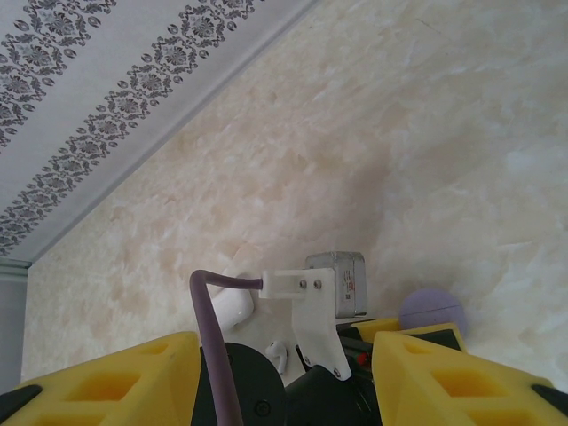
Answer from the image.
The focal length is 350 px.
**Question:** Between the purple case seen at x=432, y=311 and the white earbud, which sits farther from the robot's fingertips? Format: JSON
**Answer:** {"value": "white earbud"}

**Question:** In this photo, is the gripper on the left or the right side of the white case seen at x=232, y=304? Format: JSON
**Answer:** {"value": "right"}

**Question:** to bring the purple case seen at x=432, y=311 to the white case seen at x=232, y=304, closer to camera or farther from camera? Format: JSON
**Answer:** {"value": "farther"}

